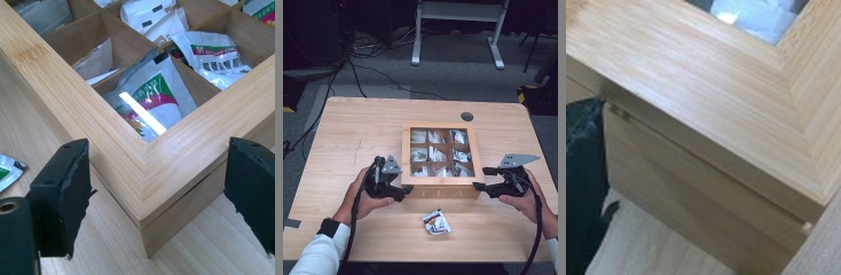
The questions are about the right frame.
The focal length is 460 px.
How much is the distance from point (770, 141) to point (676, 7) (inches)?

1.4 in

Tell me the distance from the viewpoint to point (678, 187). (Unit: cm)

11.8 cm

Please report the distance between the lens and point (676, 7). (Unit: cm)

9.6 cm

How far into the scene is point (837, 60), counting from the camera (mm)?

89 mm

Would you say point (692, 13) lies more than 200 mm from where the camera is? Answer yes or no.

no

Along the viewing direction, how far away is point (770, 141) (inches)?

3.2 in

